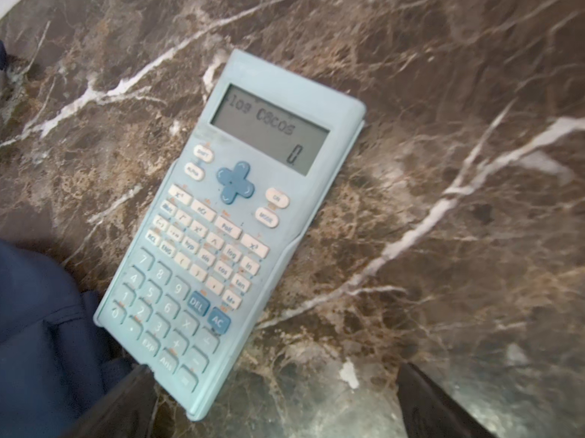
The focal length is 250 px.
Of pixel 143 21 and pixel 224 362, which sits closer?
pixel 224 362

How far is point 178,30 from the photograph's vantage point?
16.1 cm

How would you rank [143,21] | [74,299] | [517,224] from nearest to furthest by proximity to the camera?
[517,224]
[74,299]
[143,21]

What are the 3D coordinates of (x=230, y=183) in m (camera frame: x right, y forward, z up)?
(-0.032, 0.128, 0.017)

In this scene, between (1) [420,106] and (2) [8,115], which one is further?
(2) [8,115]

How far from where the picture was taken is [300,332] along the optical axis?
0.129m

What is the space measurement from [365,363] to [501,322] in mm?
59

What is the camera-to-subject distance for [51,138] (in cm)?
17.4

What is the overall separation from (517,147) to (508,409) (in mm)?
104

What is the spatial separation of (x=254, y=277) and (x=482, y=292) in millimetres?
101

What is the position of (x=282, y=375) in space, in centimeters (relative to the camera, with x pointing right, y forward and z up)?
(-0.5, 12.8, -7.5)

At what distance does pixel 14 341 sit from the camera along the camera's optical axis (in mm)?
110

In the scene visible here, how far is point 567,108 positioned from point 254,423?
0.199 meters

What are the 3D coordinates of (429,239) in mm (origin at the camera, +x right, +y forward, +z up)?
(63, 122, -9)

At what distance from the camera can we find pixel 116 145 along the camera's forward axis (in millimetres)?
162

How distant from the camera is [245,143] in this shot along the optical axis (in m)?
0.131

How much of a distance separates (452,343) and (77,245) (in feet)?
0.732

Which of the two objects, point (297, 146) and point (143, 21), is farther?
point (143, 21)

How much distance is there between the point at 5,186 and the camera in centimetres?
17.9

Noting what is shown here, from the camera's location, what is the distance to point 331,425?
0.122m

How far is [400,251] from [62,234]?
21.5cm

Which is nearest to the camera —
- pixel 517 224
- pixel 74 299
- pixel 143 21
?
pixel 517 224

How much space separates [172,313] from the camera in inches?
4.94
